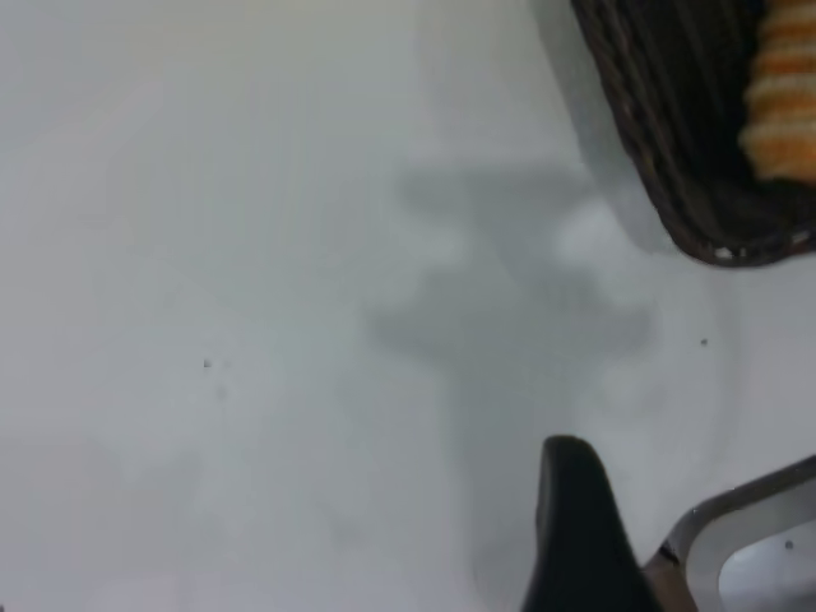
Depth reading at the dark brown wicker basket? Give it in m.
0.42 m
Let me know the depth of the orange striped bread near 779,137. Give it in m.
0.36 m
